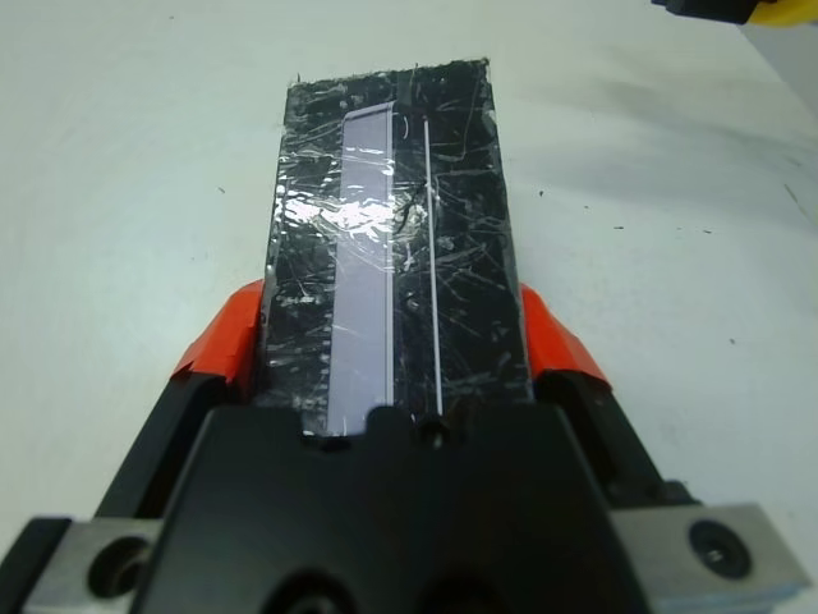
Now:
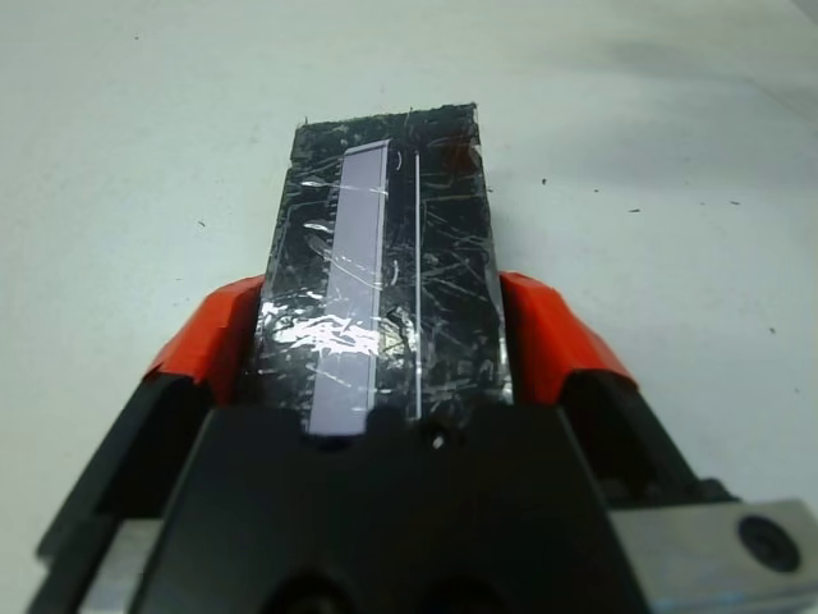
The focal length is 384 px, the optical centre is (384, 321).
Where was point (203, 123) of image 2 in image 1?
[227, 103]
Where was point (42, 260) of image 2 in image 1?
[52, 202]
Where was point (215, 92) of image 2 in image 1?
[241, 78]
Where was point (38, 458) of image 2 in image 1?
[24, 382]
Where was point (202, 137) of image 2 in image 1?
[224, 115]
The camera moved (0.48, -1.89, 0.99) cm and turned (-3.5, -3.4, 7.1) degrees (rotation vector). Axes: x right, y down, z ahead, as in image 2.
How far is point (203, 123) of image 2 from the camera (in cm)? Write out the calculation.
Same point in image 1: (227, 103)
Lens distortion: small
Corrected for the turn = (227, 103) rotated by (3.5, 3.4, -7.1) degrees = (221, 97)
Shift in y = 97 - 123 = -26 px
Pixels from centre = 97 - 321 = -224 px
Depth = (focal length * move down - pixels from centre * move ahead) / shift = (384 * (-1.89) - (-224) * 0.99) / (-26) = (-725.76 - (-221.76)) / (-26) = -504 / (-26) = 19.4 cm
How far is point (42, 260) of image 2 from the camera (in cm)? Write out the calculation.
Same point in image 1: (52, 202)
Lens distortion: small
Corrected for the turn = (52, 202) rotated by (3.5, 3.4, -7.1) degrees = (72, 222)
Shift in y = 222 - 260 = -38 px
Pixels from centre = 222 - 321 = -99 px
Depth = (focal length * move down - pixels from centre * move ahead) / shift = (384 * (-1.89) - (-99) * 0.99) / (-38) = (-725.76 - (-98.01)) / (-38) = -627.75 / (-38) = 16.5 cm
